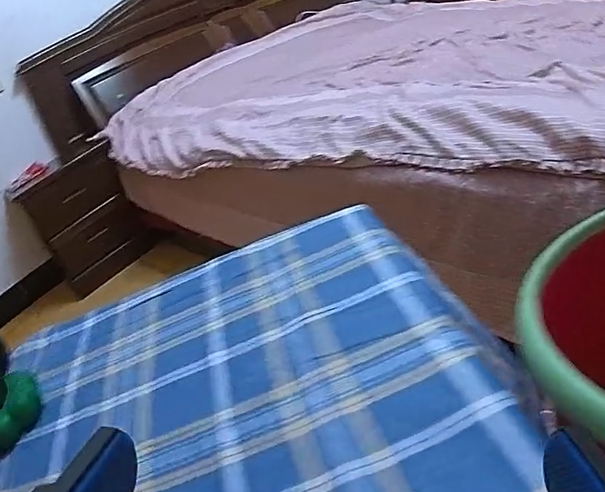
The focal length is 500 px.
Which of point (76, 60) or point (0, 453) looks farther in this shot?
point (76, 60)

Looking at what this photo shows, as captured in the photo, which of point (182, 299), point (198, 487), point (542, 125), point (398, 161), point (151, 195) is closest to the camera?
point (198, 487)

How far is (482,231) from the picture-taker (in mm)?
766

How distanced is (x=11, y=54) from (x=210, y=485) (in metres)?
2.235

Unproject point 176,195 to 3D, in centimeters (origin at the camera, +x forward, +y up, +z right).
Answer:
(159.7, 16.8, -41.1)

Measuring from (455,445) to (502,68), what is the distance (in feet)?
3.264

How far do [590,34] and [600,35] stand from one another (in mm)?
54

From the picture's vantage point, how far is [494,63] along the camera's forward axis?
3.522 feet

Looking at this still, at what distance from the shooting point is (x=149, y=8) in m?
2.171

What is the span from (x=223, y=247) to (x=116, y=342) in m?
1.135

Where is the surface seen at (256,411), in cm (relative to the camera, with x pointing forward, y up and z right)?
(32.1, -11.0, -3.2)

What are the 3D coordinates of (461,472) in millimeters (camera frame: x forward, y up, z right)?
(230, -116, 81)

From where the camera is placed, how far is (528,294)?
0.297 metres

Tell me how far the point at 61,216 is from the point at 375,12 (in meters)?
1.865

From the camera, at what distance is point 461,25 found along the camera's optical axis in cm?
164.0

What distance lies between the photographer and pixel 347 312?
1.244ft

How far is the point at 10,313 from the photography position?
6.592 feet

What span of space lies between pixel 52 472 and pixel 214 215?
1174 millimetres

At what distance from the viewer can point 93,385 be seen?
1.346ft

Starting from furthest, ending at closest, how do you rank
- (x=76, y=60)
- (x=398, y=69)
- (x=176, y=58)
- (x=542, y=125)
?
(x=176, y=58) → (x=76, y=60) → (x=398, y=69) → (x=542, y=125)

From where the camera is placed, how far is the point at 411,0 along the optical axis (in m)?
3.253

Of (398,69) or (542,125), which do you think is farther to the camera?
(398,69)

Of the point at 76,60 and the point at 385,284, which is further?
the point at 76,60
